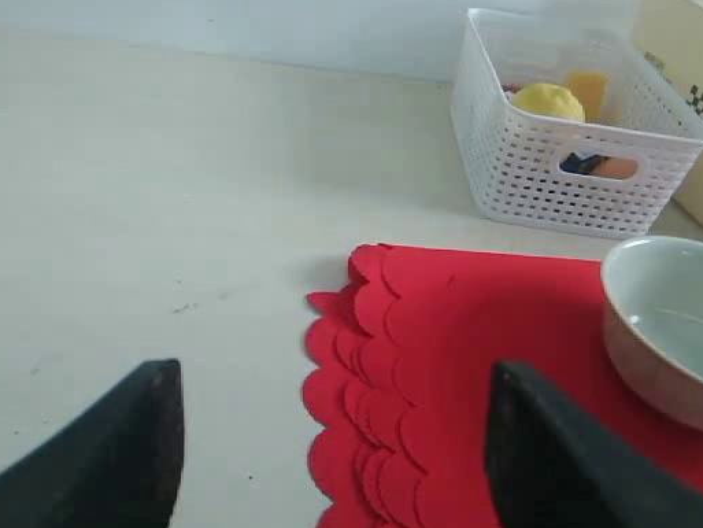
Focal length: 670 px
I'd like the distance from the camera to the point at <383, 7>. 625 mm
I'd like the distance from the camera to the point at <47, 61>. 570 mm
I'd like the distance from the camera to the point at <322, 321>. 380 mm
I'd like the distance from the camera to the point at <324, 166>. 515 mm
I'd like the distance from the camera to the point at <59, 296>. 361 mm
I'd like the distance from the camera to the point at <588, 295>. 426 mm
